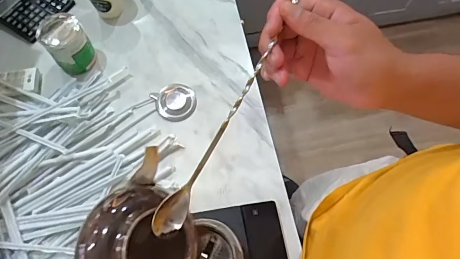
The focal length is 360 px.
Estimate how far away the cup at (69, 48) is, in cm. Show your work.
Endpoints: (46, 18), (90, 69)
Physical size ≈ 12.7 cm
Apparent size = √((90 - 46)² + (69 - 18)²) = 67 px
Distance from the camera = focal length × physical size / apparent size = 360 × 12.7 / 67 = 68.2 cm
